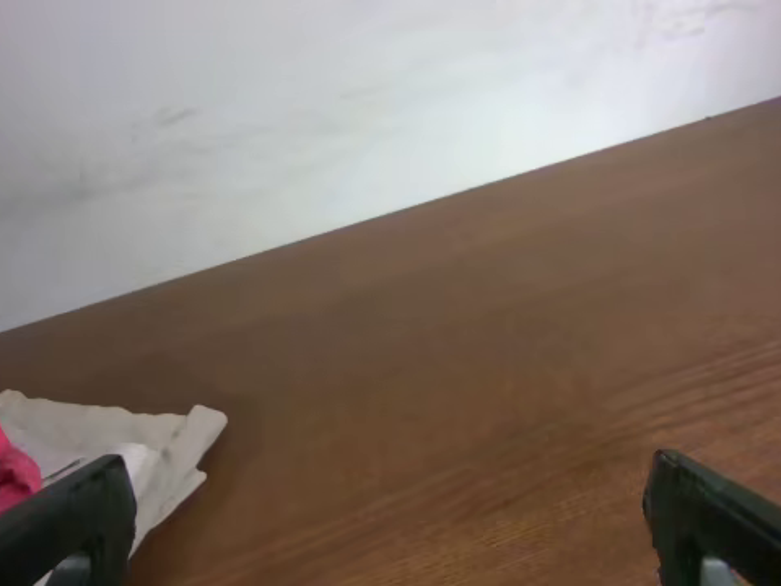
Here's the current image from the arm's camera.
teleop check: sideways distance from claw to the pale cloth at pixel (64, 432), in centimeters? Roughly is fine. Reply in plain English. The lateral move that lines the hand up with the pale cloth at pixel (64, 432) is 24 cm to the left.
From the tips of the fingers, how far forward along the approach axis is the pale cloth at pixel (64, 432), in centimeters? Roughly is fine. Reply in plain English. In the gripper's forward direction, the gap from the tips to the pale cloth at pixel (64, 432) measures 23 cm.
